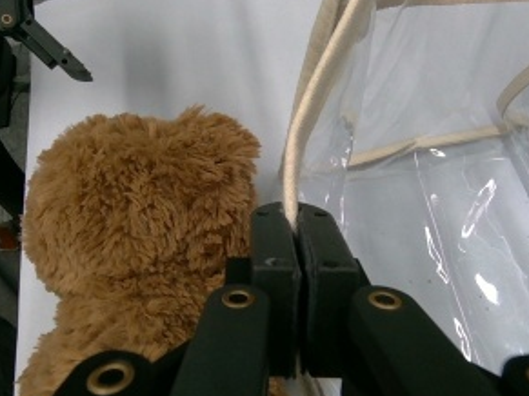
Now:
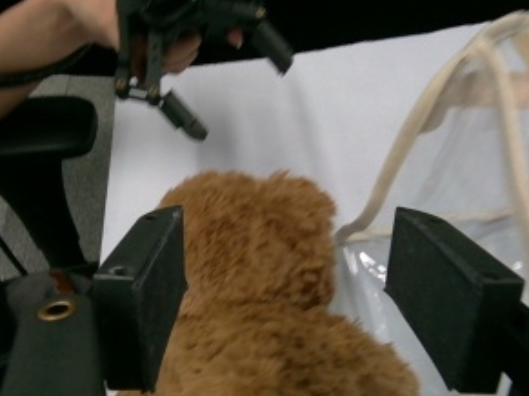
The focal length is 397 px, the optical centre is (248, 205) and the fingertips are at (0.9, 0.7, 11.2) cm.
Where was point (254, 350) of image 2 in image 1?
[133, 334]
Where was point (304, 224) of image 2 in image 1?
[208, 174]
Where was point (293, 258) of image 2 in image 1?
[190, 219]
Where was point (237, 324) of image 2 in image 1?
[118, 303]
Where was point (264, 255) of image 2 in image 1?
[151, 218]
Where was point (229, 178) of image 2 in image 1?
[117, 124]
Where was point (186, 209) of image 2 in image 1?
[59, 169]
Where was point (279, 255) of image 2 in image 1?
[170, 216]
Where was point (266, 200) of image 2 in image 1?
[158, 149]
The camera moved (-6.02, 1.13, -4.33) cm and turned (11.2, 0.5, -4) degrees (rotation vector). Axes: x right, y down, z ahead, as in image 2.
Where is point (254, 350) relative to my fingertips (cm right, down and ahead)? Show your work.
Match in image 1: (133, 334)
Lens distortion: small
Corrected for the turn = (133, 334) rotated by (-11.2, -0.5, 4) degrees = (107, 418)
Parallax in x = 107 - 254 = -147 px
Pixels from centre = 107 - 248 = -141 px
Depth = (focal length · move right - pixels from centre · move ahead) / parallax = (397 · (-6.02) - (-141) · (-4.33)) / (-147) = (-2389.94 - 610.53) / (-147) = -3000.47 / (-147) = 20.4 cm
Right of the camera = (x - centre x) · depth / focal length = (254 - 248) · 20.4 / 397 = 0.3 cm
Down from the camera = (y - centre y) · depth / focal length = (350 - 205) · 20.4 / 397 = 7.5 cm
From the fingertips = (right, down, depth) - fingertips = (0.3, 7.5, 20.4) - (0.9, 0.7, 11.2) = (-0.6, 6.8, 9.2) cm
Between the fingers? no
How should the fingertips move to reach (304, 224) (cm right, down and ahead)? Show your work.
Match in image 1: (208, 174)
Lens distortion: small
Corrected for the turn = (208, 174) rotated by (-11.2, -0.5, 4) degrees = (204, 249)
Parallax in x = 204 - 304 = -100 px
Pixels from centre = 204 - 248 = -44 px
Depth = (focal length · move right - pixels from centre · move ahead) / parallax = (397 · (-6.02) - (-44) · (-4.33)) / (-100) = (-2389.94 - 190.52) / (-100) = -2580.46 / (-100) = 25.8 cm
Right of the camera = (x - centre x) · depth / focal length = (304 - 248) · 25.8 / 397 = 3.6 cm
Down from the camera = (y - centre y) · depth / focal length = (224 - 205) · 25.8 / 397 = 1.2 cm
From the fingertips = (right, down, depth) - fingertips = (3.6, 1.2, 25.8) - (0.9, 0.7, 11.2) = (2.7, 0.5, 14.6) cm
Between the fingers? no
